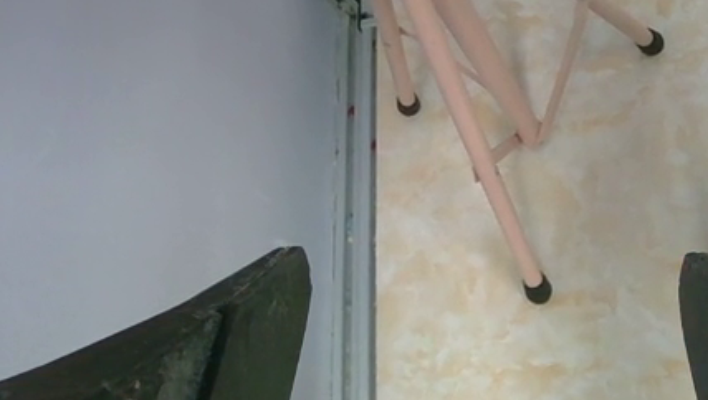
1. The spot at (435,55) vs the spot at (702,91): is the first one nearer the camera? Return a boolean.
True
2. Distance from the spot at (43,273) to the spot at (119,349), in inches?
12.4 in.
3. Not the pixel distance, the real one: how far is the spot at (272,210) from the spot at (435,55), in inches?
10.7 in.
4. What depth does the camera see the spot at (272,210) at, in inches?
23.2 in.
5. Please tell me the depth of the spot at (43,273) as seen from the camera. Measure in inches.
15.4 in.
6. Which has more distance from the camera: the spot at (459,288) or the spot at (119,349)?
The spot at (459,288).
7. What's the camera depth reading for the spot at (255,184), in inches?
22.6 in.
8. Now find how far the spot at (255,184) is from the spot at (459,288). Measure in inches.
7.0 in.
